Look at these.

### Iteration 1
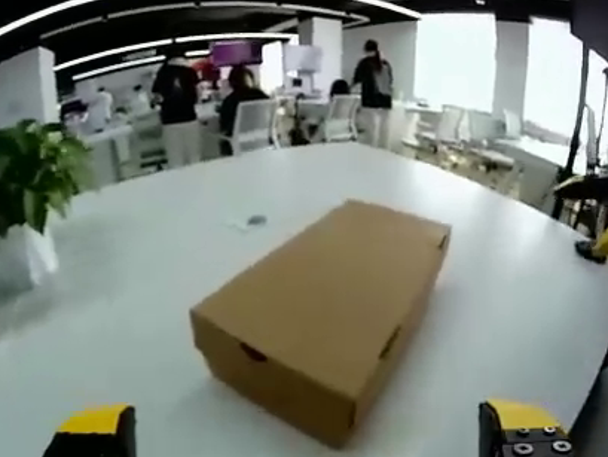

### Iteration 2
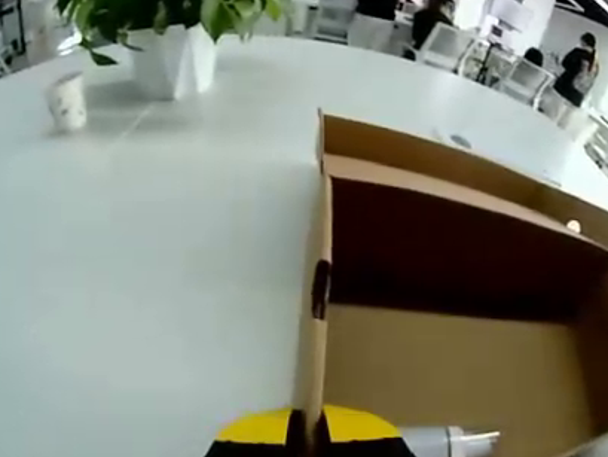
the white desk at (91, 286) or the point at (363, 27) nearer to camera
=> the white desk at (91, 286)
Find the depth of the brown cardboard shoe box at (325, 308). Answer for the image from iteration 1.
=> 0.25 m
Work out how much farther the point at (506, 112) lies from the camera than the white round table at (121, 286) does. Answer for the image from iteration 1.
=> 3.02 m
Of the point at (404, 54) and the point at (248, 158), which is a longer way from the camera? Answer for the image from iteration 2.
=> the point at (404, 54)
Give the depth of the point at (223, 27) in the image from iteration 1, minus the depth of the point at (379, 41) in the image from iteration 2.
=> 3.45 m
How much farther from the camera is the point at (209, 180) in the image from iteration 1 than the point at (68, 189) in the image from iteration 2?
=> 0.59 m
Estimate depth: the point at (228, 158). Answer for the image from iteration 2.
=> 0.34 m
